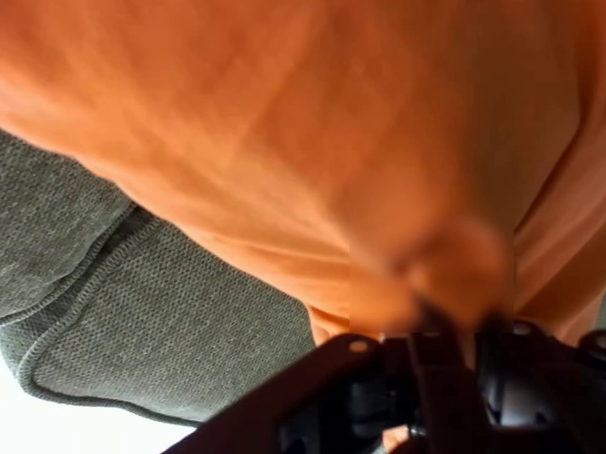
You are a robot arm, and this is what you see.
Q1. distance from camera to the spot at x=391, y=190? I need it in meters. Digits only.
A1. 0.129

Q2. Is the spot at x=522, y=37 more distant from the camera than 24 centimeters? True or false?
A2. False

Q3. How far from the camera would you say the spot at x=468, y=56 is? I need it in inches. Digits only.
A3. 4.6

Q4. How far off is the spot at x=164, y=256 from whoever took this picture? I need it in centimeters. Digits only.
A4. 37.9

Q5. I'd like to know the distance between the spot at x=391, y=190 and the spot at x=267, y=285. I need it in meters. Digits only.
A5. 0.292

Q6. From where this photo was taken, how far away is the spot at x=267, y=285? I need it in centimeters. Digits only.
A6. 41.1

